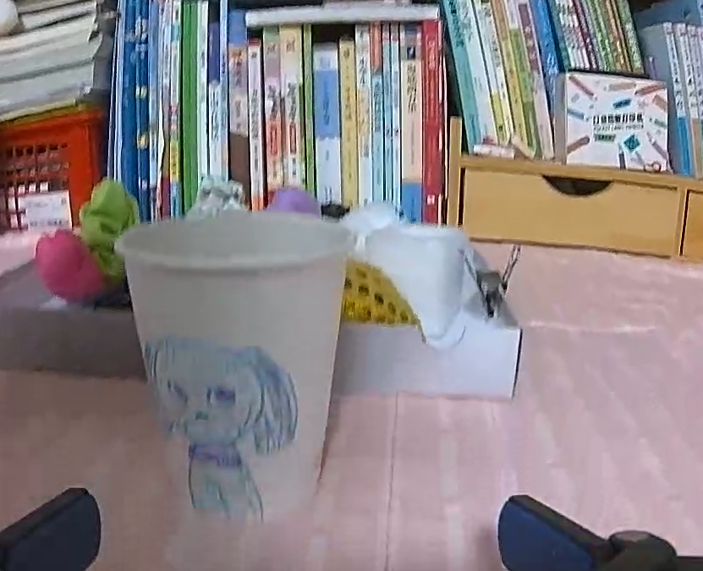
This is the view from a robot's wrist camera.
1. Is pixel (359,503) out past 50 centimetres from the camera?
nope
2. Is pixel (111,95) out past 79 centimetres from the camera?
nope
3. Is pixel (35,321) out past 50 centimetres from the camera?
nope
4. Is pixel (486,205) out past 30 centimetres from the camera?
yep
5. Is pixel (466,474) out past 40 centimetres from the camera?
nope
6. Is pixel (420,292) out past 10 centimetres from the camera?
yep
